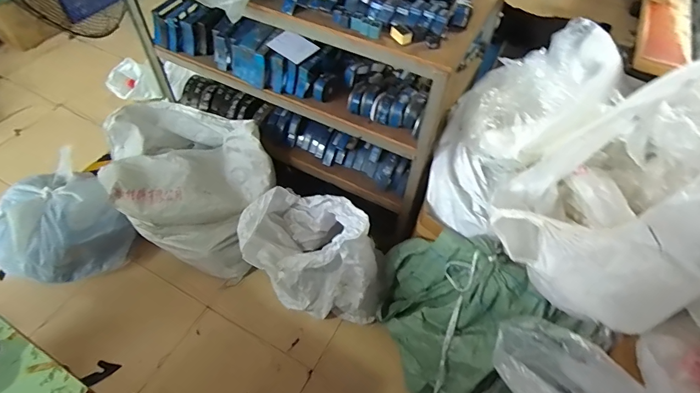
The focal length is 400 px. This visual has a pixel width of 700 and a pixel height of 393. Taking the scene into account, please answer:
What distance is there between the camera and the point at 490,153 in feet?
3.478

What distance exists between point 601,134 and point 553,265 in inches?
12.81

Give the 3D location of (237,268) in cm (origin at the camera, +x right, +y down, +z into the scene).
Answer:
(-44.4, 28.4, 157.4)

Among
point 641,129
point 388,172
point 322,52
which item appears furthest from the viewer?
point 388,172

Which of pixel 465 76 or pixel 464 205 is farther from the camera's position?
pixel 465 76

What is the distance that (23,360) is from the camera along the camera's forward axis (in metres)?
0.729

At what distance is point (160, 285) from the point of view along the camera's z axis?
1527 millimetres

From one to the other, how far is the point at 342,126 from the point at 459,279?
59.4 centimetres

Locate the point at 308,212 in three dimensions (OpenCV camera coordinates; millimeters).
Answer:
(-153, 58, 1474)

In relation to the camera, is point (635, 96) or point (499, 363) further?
point (635, 96)

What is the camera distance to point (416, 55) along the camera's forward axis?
3.238ft

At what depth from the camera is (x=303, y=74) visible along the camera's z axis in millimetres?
1231

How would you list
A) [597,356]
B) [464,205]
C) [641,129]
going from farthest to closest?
[464,205], [641,129], [597,356]

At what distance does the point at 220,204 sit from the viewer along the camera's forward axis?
141.4cm

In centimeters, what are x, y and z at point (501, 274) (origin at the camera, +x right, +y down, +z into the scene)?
(40.7, 21.0, 107.3)

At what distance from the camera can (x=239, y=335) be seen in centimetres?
149.7

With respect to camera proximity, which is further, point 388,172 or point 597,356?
point 388,172

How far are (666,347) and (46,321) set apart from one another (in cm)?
181.7

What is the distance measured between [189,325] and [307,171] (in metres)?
0.726

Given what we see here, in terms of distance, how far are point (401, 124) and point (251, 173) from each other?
573 mm

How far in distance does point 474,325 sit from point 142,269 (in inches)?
48.90

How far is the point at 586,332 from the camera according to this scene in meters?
1.053

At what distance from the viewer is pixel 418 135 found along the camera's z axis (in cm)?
115.5
